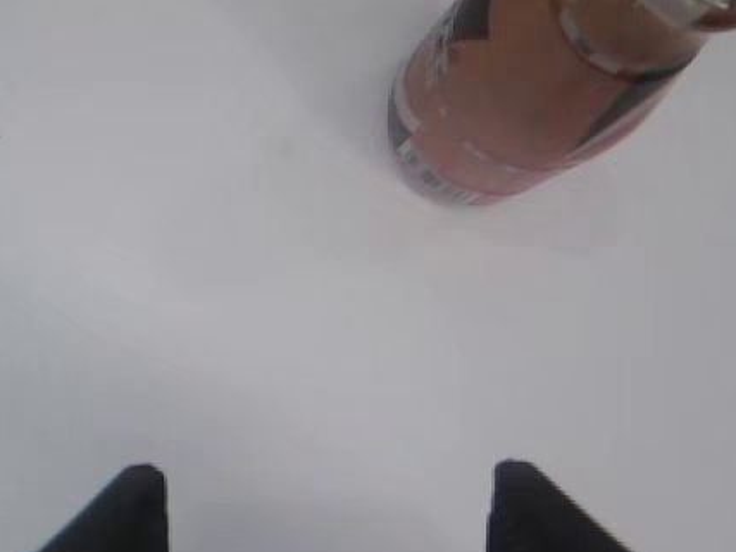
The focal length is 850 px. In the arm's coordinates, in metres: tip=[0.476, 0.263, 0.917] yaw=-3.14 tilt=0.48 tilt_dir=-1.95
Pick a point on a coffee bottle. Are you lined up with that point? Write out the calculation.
Coffee bottle: pixel (538, 71)
Where the gripper would land: (233, 437)
Gap right in the image ~ 0.058 m
Gap up in the image ~ 0.088 m
Image right, in the arm's axes = (cos(yaw), sin(yaw)) = (cos(-3.14), sin(-3.14)) = (-1.000, -0.002)
Image up, in the arm's axes = (-sin(yaw), cos(yaw)) = (0.002, -1.000)
Move = gap right * image right + gap up * image up = 0.058 * (-1.000, -0.002) + 0.088 * (0.002, -1.000) = (-0.058, -0.088) m
Goal = tip + move = (0.476, 0.263) + (-0.058, -0.088) = (0.418, 0.175) m
Distance to move = sqrt((-0.058)**2 + (-0.088)**2) = 0.105 m
Lined up (within 0.02 m)? 0.105 >= 0.02, so no
